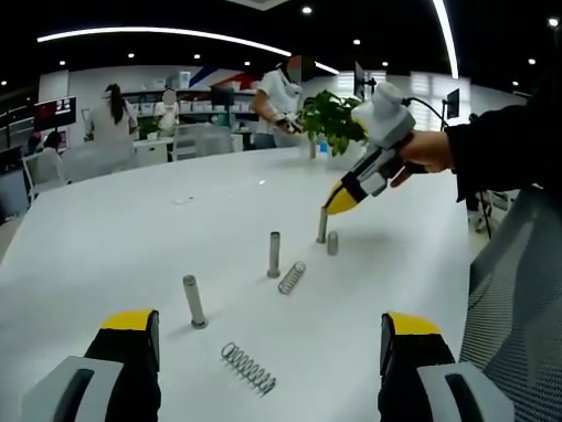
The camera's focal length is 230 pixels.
Given the spot at (284,302) and the spot at (366,225), return the one farther from the camera.
The spot at (366,225)
Need the closer of the spot at (201,369) and the spot at (452,111) to the camera.
The spot at (201,369)
Report the depth value at the spot at (290,336). (in centimetres) Roughly is fine.
20 cm
dist the spot at (452,111) to the spot at (284,302), in centimetres? Roughly is fine.
334 cm
What distance is there between the spot at (290,336) and the spot at (289,309), in centimetres? Roughly is fine.
4 cm
Camera-to-spot at (222,133) range, in centimetres? Roughly is fine.
265 cm
What depth does the camera see the spot at (289,309) at, in centimetres? Roughly is fine.
23 cm
